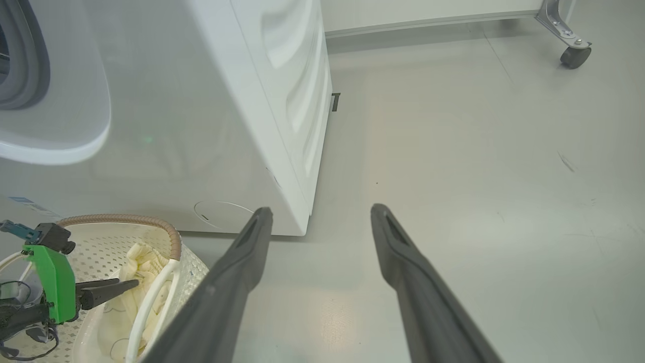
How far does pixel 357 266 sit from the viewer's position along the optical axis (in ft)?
1.300

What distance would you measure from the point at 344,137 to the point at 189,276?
0.409 metres

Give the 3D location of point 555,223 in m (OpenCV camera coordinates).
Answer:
(0.366, 0.065, 0.382)

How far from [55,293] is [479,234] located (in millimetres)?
555

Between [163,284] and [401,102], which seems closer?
[163,284]

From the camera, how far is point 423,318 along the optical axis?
0.068 meters

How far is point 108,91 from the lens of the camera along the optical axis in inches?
8.17

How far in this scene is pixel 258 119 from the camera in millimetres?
243

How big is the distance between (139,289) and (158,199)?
5.57 inches

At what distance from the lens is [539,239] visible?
374 millimetres

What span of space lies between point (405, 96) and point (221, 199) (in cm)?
51.8

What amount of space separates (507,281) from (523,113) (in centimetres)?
38.6

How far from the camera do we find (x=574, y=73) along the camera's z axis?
0.584 metres

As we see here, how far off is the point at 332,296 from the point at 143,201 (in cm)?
32.0

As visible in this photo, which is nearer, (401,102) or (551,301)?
(551,301)

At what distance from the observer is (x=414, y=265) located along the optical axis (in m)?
0.083

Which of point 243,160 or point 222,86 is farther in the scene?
point 243,160

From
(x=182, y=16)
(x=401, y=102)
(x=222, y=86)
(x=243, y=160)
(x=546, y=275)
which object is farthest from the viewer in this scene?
(x=401, y=102)

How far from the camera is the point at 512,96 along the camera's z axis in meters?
0.571

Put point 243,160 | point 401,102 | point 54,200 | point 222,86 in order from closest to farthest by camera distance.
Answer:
point 222,86 → point 243,160 → point 54,200 → point 401,102

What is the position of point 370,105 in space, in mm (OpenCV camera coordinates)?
(123, -196, 641)

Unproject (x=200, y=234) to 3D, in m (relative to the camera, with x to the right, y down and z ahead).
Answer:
(-0.230, 0.099, 0.473)

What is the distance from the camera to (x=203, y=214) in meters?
0.388
